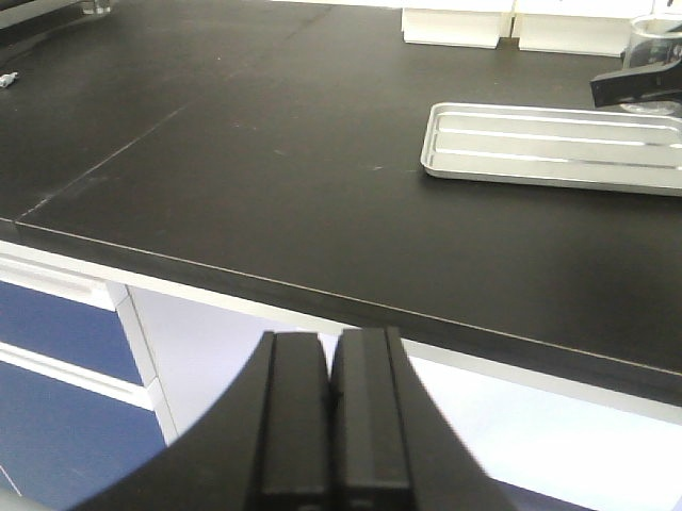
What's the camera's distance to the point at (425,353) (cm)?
about 33.4 cm
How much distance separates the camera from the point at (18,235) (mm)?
about 430 mm
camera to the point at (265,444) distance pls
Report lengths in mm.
about 82 mm
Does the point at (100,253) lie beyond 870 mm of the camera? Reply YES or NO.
NO
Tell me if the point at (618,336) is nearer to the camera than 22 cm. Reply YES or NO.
NO
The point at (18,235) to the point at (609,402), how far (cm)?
about 44.4 cm
